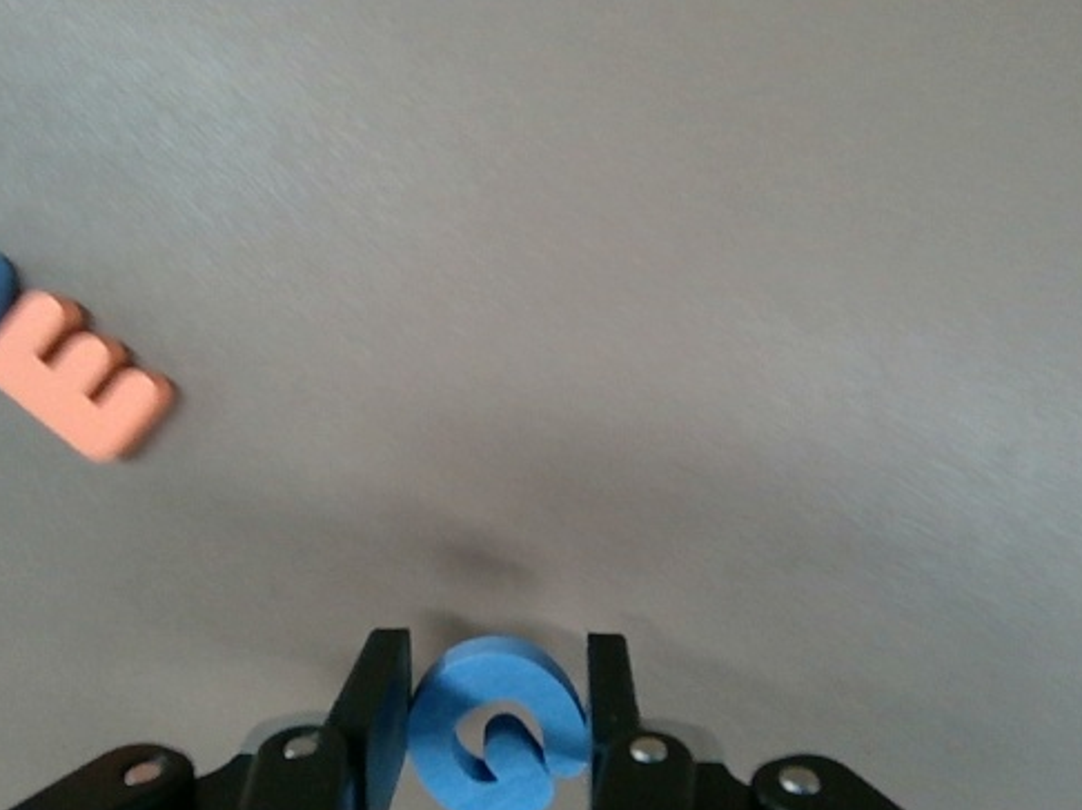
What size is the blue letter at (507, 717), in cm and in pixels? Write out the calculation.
Real span ≈ 3.2 cm
Edge pixels: (430, 792), (559, 668)
Span in pixels = √((559 − 430)² + (792 − 668)²) = 179 px
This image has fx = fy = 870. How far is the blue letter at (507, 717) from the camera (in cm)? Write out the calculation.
Distance from the camera = focal length × real span / span in pixels = 870 × 3.2 / 179 = 15.6 cm
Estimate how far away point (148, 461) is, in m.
0.176
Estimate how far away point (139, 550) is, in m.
0.177
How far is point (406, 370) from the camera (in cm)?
17.7
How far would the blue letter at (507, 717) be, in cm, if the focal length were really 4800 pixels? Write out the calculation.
Distance from the camera = focal length × real span / span in pixels = 4800 × 3.2 / 179 = 85.8 cm
